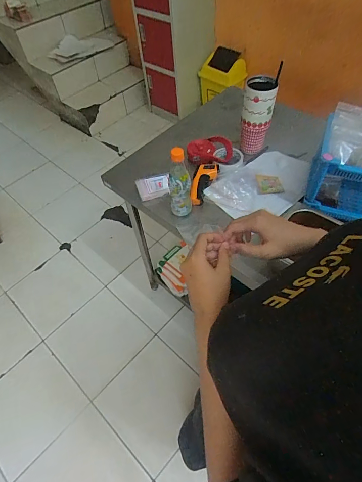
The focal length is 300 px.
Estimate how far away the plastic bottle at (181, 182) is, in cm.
78.5
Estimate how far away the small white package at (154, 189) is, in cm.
90.6
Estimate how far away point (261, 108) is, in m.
0.873
